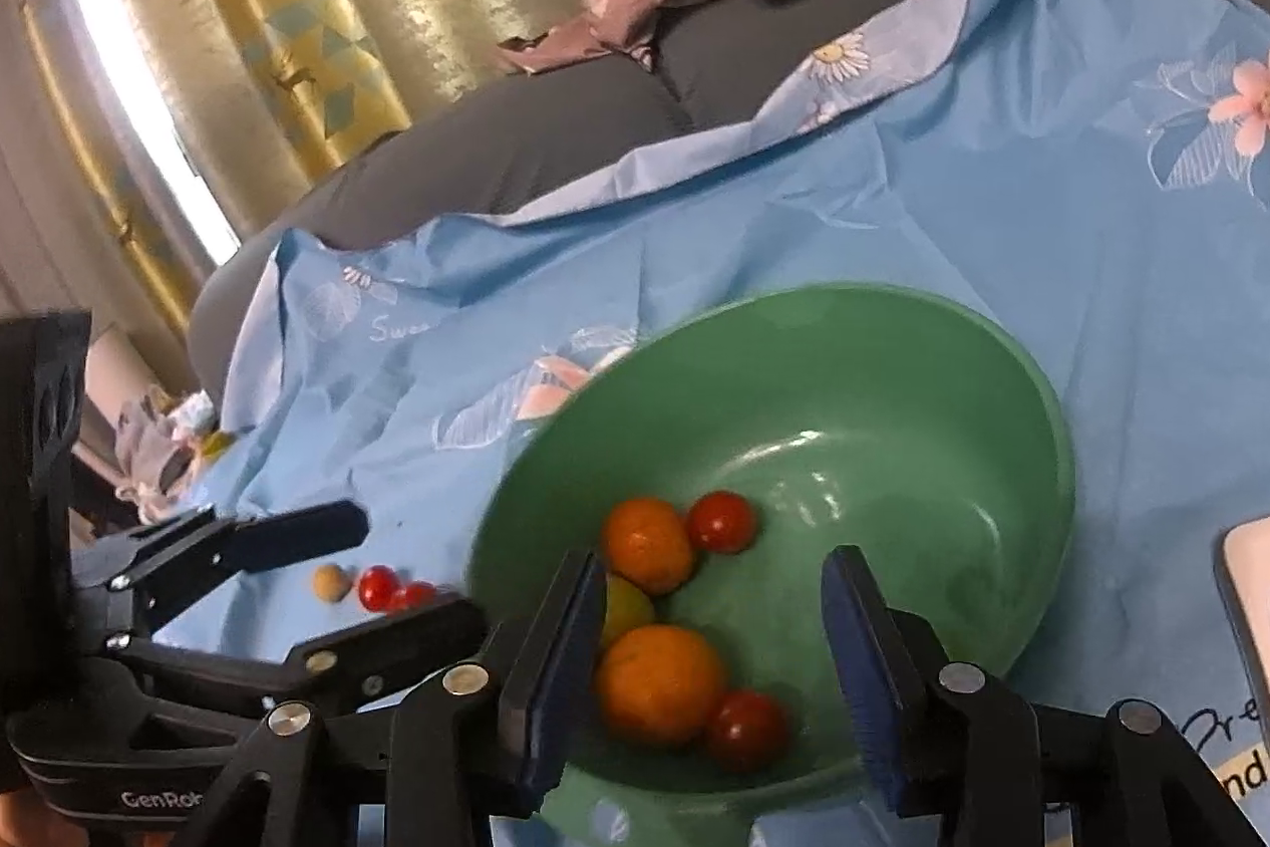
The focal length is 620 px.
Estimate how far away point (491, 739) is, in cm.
6.7
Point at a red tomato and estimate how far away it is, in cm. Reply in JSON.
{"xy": [719, 522], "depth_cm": 25.2}
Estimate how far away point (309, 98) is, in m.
0.821
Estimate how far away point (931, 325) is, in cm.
21.9
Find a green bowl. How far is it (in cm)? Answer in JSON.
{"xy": [875, 417], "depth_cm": 26.1}
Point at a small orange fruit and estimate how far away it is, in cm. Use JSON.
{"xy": [658, 680], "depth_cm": 18.8}
